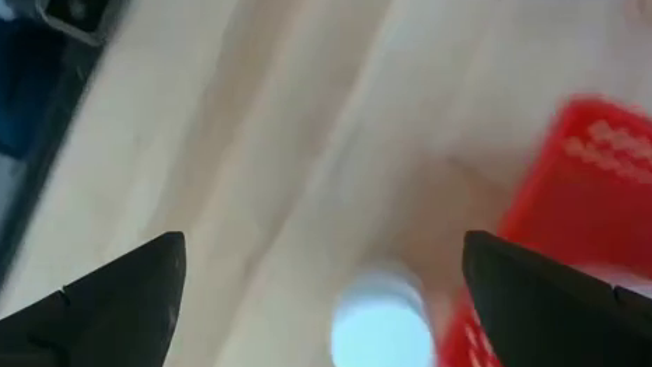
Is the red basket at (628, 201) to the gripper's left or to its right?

Right.

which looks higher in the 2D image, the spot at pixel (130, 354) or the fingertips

The fingertips.

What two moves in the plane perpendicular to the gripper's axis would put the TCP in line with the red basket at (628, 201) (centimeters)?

Right 13.8 cm, then down 2.3 cm.

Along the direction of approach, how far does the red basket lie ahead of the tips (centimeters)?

Around 8.8 cm.

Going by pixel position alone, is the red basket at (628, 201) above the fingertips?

Yes.

